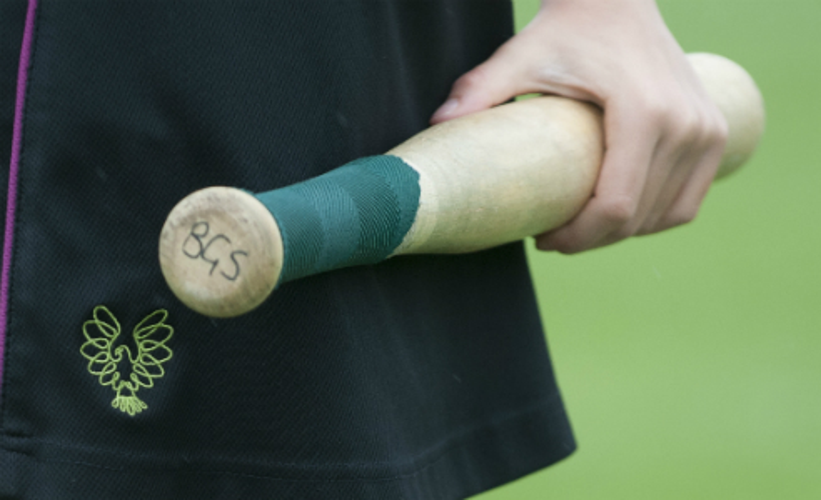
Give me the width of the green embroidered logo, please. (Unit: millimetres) It's about 37mm across.
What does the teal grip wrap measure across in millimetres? Around 42mm, I'd say.
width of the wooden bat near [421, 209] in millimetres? Approximately 50mm.
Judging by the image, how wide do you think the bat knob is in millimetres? Something like 50mm.
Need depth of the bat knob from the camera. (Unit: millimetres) About 601mm from the camera.
